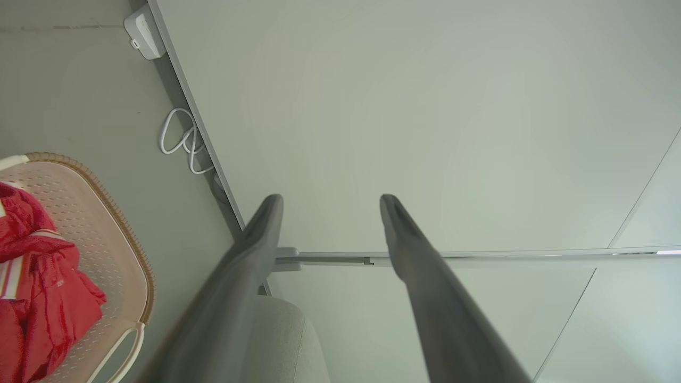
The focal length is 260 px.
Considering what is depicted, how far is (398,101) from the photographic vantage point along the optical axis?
61.4cm

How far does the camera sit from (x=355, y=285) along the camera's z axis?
1009 millimetres

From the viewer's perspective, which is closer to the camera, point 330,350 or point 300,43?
point 300,43

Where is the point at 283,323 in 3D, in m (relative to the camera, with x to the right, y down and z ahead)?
(-0.138, 0.343, 0.623)

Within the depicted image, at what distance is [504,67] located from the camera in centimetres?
55.3

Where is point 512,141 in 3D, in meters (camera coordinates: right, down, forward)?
(0.429, -0.102, 0.639)

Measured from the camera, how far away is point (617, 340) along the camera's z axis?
977 millimetres

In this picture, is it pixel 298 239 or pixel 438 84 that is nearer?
pixel 438 84

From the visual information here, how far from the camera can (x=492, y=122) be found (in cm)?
62.0

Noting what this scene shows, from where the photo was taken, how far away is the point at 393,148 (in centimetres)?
68.1

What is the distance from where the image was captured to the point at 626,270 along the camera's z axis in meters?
0.766

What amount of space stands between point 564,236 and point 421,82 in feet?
2.223

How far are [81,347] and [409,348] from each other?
1.268 m

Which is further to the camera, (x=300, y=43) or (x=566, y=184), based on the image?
(x=566, y=184)

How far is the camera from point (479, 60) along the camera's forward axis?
0.552 m

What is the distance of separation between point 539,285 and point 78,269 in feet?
3.950

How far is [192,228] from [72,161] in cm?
47.3

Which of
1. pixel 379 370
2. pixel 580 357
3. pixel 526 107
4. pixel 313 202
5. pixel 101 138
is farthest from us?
pixel 379 370

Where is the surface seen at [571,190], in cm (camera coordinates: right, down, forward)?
(63.5, 2.3, 69.5)

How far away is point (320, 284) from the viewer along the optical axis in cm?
102.6

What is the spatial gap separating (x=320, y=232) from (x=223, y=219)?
33.9 centimetres

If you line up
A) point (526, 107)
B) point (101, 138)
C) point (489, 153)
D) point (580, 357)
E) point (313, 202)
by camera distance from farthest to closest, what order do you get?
point (580, 357) → point (313, 202) → point (489, 153) → point (526, 107) → point (101, 138)

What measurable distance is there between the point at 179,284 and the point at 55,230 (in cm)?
37.4
